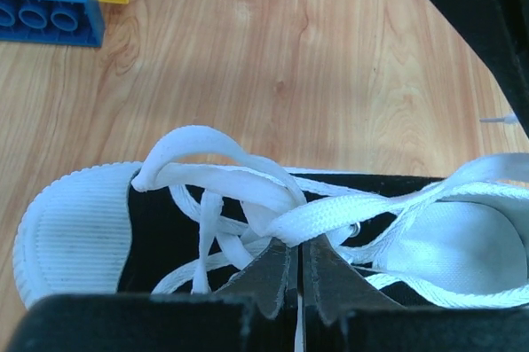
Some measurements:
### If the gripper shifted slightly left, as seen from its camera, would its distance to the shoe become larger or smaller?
larger

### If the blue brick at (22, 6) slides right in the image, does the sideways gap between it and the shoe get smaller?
yes

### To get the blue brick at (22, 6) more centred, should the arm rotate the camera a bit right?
no

